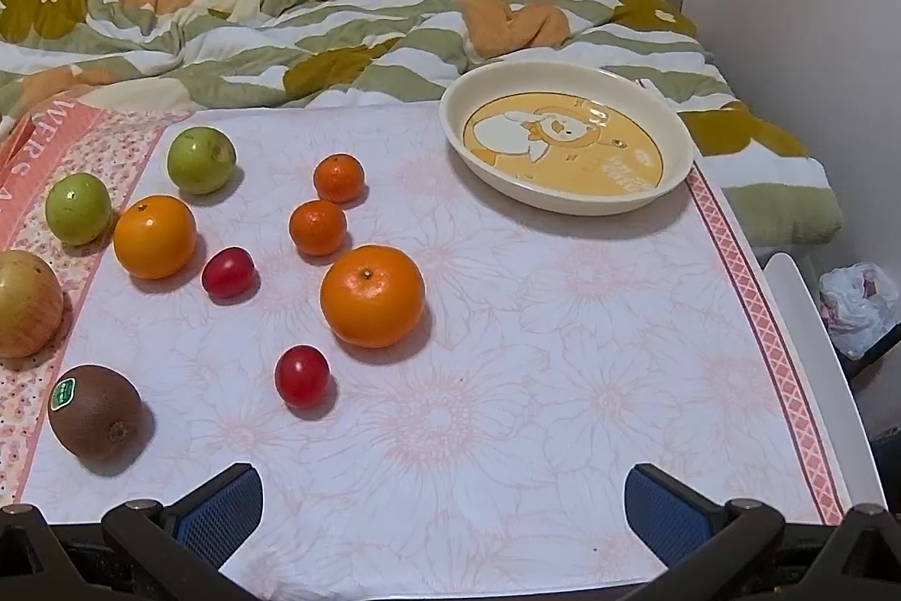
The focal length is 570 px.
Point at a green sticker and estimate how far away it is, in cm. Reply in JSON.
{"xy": [63, 393], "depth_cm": 25.5}
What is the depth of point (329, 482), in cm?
27.6
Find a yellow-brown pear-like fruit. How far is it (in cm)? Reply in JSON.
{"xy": [15, 301], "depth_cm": 28.3}
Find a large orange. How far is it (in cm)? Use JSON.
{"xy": [371, 297], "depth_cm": 29.7}
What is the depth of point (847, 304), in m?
0.698
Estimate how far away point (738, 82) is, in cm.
105.5
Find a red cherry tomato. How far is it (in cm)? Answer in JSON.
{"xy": [301, 375], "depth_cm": 28.5}
